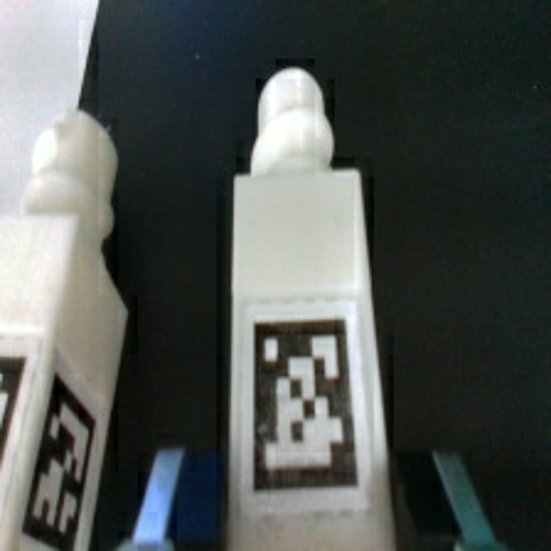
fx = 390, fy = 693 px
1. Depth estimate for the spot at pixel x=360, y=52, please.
~14.5 cm
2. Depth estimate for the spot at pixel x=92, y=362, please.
~9.3 cm
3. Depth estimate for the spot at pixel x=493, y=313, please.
~11.2 cm
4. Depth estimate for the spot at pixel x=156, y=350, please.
~11.5 cm
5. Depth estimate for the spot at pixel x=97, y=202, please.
~10.3 cm
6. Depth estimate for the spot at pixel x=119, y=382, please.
~11.3 cm
